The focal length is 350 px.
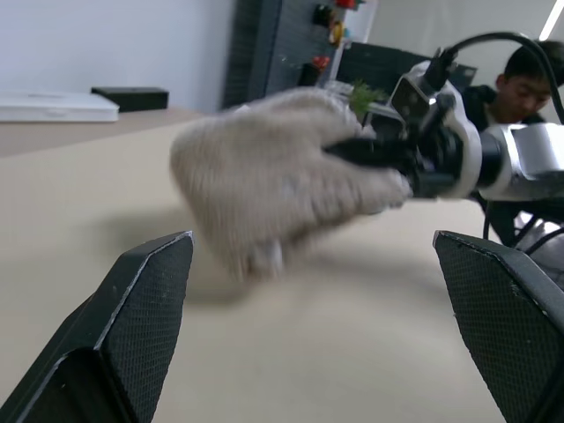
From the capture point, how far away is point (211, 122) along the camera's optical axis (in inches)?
9.83

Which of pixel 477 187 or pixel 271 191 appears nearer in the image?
pixel 271 191

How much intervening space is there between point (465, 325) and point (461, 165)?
228 mm

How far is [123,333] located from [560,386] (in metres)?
0.076

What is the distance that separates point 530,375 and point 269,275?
181 millimetres

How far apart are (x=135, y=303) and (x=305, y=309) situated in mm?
193

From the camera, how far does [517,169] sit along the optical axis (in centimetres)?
28.0

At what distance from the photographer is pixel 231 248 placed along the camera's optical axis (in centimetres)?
22.5

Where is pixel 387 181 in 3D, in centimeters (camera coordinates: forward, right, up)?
(25.0, 7.6, 2.3)

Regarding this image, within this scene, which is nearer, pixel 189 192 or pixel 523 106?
pixel 189 192

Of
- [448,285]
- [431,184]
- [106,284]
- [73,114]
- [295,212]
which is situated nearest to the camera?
[106,284]

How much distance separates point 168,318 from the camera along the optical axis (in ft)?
0.272

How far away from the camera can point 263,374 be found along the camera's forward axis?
0.188 metres

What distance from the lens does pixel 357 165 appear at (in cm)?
25.6

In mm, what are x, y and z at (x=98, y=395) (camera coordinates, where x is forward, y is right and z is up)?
(59, -32, -32)

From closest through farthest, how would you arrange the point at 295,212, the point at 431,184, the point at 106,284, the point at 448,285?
1. the point at 106,284
2. the point at 448,285
3. the point at 295,212
4. the point at 431,184

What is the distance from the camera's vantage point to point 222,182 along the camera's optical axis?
0.760ft

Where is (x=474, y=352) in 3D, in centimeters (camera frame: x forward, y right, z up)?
(8.0, 4.5, -3.3)

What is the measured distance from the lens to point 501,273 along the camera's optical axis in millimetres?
72

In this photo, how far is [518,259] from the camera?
0.073m

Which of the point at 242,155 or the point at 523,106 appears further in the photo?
the point at 523,106

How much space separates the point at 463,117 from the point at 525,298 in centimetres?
25.3

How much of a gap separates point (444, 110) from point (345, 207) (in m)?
0.114
